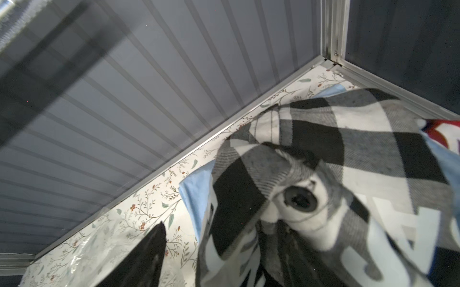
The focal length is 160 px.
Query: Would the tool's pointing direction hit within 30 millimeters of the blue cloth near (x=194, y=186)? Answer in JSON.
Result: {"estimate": false}
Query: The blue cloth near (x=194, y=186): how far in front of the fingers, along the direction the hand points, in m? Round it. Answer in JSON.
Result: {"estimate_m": 0.11}
